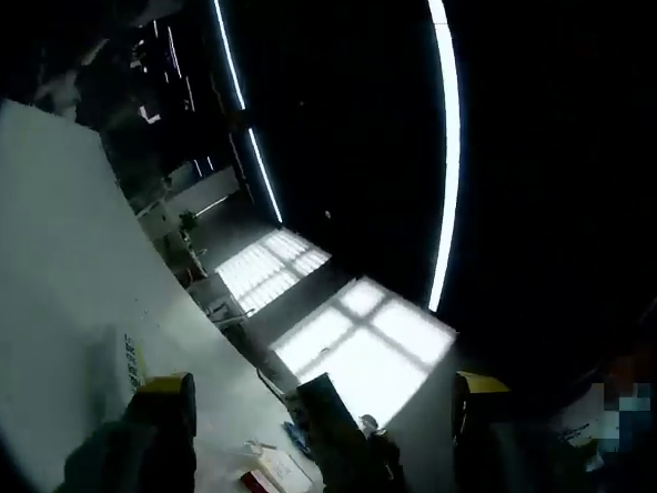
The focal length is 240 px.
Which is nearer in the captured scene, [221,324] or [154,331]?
[154,331]

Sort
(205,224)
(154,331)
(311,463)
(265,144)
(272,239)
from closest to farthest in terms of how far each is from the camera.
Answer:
1. (154,331)
2. (311,463)
3. (265,144)
4. (272,239)
5. (205,224)

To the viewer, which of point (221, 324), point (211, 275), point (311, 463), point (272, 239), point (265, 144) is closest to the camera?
point (311, 463)

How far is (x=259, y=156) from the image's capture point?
13.383 feet

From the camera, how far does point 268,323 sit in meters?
3.189

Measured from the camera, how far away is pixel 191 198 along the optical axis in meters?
5.119

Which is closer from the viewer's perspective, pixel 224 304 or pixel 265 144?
pixel 224 304

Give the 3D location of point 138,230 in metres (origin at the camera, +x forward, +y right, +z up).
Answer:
(0.653, -0.693, 0.078)

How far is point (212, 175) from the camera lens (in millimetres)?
5356

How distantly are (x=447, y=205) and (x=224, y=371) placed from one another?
1786 mm

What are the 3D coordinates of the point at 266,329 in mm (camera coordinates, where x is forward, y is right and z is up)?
(3110, -877, -1158)

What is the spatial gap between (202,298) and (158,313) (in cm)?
266.3

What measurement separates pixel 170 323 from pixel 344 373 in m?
2.387

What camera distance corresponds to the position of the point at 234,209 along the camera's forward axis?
600.3 centimetres

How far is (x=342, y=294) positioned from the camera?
3422 millimetres

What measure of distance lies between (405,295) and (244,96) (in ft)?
13.949

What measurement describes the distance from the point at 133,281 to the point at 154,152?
1456 millimetres

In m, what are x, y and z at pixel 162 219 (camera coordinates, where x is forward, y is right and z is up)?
(2.678, -2.299, 0.434)

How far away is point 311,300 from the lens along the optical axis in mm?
3404

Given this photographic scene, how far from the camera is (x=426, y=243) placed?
8.427ft

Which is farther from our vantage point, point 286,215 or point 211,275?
point 286,215

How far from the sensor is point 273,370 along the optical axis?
2518mm

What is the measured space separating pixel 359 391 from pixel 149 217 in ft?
11.146
